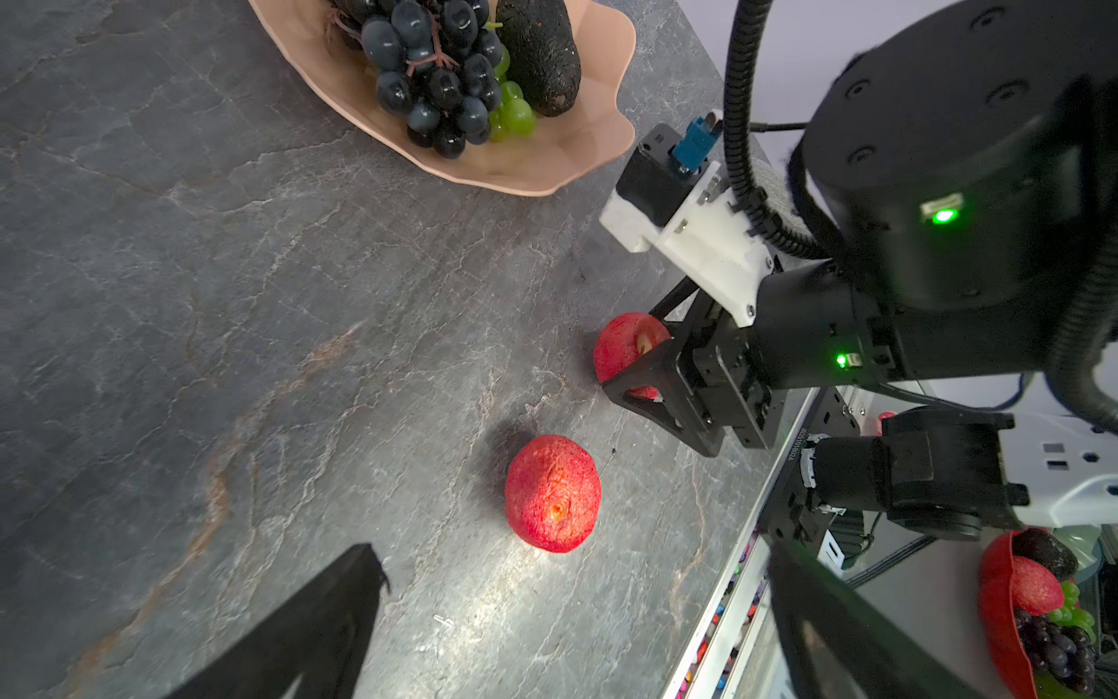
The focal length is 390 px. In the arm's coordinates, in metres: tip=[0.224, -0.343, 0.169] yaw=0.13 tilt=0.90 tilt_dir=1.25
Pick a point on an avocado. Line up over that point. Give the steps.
Avocado: pixel (537, 37)
Where the gripper would land: (429, 521)
Offset right in the picture ≈ 0.026 m
Offset up in the picture ≈ 0.278 m
Picture right, in the arm's axes = (cos(yaw), sin(yaw)) = (cos(0.13), sin(0.13)) = (0.992, 0.130)
Picture up, in the arm's axes = (-sin(yaw), cos(yaw)) = (-0.130, 0.992)
Move = offset right · picture right + offset up · picture up = 0.026 · (0.992, 0.130) + 0.278 · (-0.130, 0.992) = (-0.010, 0.279) m
Target = tip + move = (0.224, -0.343) + (-0.010, 0.279) = (0.214, -0.064) m
Length of the move = √((-0.010)² + 0.279²) = 0.279 m
Lined up already (within 0.02 m)? 0.279 ≥ 0.02, so no
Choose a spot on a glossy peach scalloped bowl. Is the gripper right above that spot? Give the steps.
Glossy peach scalloped bowl: pixel (576, 141)
Where the gripper would land: (429, 521)
Offset right in the picture ≈ 0.071 m
Offset up in the picture ≈ 0.240 m
Picture right, in the arm's axes = (cos(yaw), sin(yaw)) = (cos(0.13), sin(0.13)) = (0.992, 0.130)
Picture up, in the arm's axes = (-sin(yaw), cos(yaw)) = (-0.130, 0.992)
Move = offset right · picture right + offset up · picture up = 0.071 · (0.992, 0.130) + 0.240 · (-0.130, 0.992) = (0.039, 0.247) m
Target = tip + move = (0.224, -0.343) + (0.039, 0.247) = (0.263, -0.096) m
Length of the move = √(0.039² + 0.247²) = 0.250 m
Lined up (within 0.02 m)? 0.250 ≥ 0.02, so no
